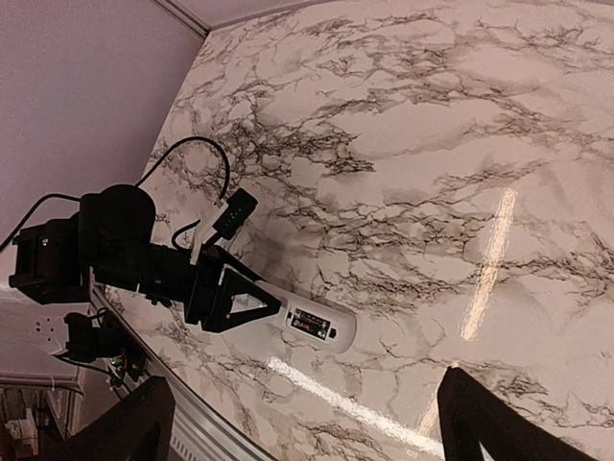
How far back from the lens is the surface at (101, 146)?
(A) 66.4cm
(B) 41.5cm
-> A
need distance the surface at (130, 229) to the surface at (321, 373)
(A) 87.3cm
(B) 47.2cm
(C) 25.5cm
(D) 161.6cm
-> C
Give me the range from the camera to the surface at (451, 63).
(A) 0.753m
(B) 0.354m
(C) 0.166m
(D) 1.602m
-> B
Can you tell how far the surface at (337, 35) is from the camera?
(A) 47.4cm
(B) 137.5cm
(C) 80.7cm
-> A
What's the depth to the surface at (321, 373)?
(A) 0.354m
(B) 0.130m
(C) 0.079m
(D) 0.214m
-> A
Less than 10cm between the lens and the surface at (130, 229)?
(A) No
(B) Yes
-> A
